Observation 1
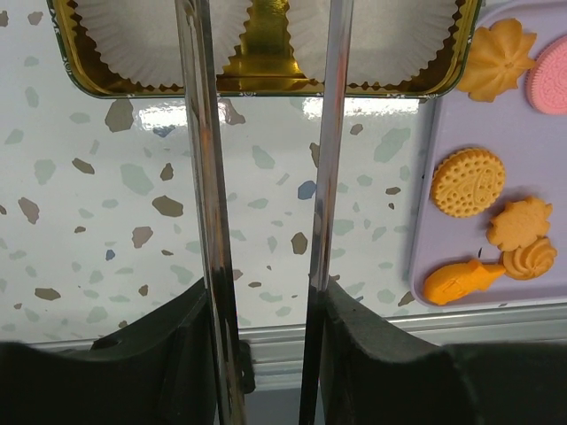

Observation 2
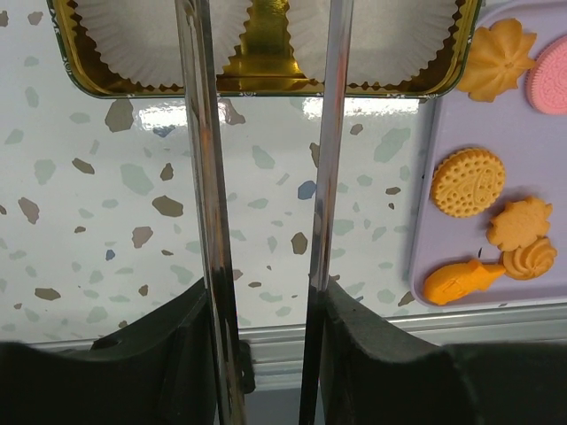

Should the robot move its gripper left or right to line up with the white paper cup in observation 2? Right
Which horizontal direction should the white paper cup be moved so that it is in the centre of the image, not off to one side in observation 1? Left
